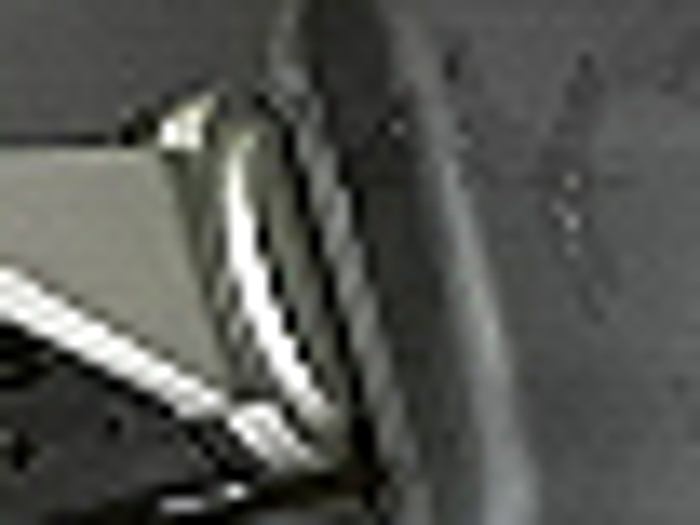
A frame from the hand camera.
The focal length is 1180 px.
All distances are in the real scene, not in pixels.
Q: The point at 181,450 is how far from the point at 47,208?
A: 92 millimetres
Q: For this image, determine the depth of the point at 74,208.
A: 324 millimetres
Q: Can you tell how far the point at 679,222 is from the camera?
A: 383 millimetres
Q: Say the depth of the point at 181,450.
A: 366 millimetres
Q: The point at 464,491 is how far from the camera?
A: 396 millimetres
